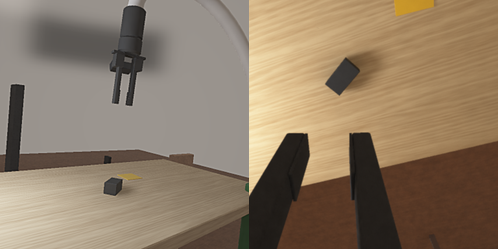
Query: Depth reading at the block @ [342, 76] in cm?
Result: 29.3 cm.
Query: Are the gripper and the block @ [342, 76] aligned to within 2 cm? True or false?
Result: true
